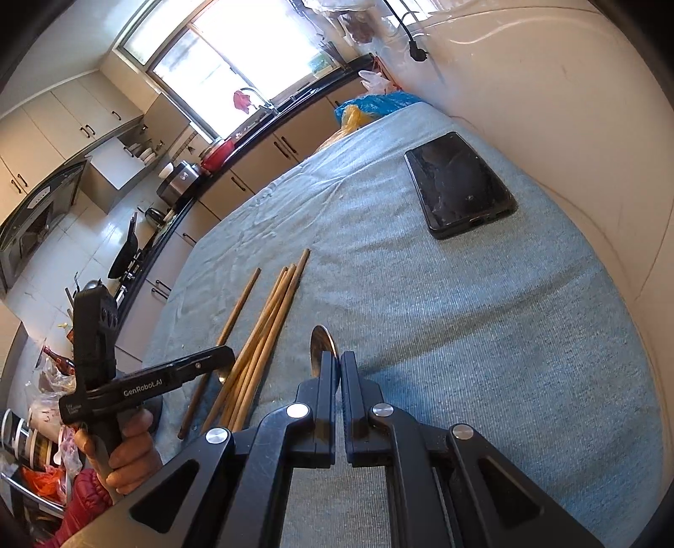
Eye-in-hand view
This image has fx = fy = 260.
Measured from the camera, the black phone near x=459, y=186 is 20 cm away.
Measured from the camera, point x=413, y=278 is 18 cm away.
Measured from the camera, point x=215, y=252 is 51 cm away.
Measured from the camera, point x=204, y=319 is 36 cm away.
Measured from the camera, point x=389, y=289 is 19 cm away.
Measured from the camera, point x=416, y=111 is 37 cm away.
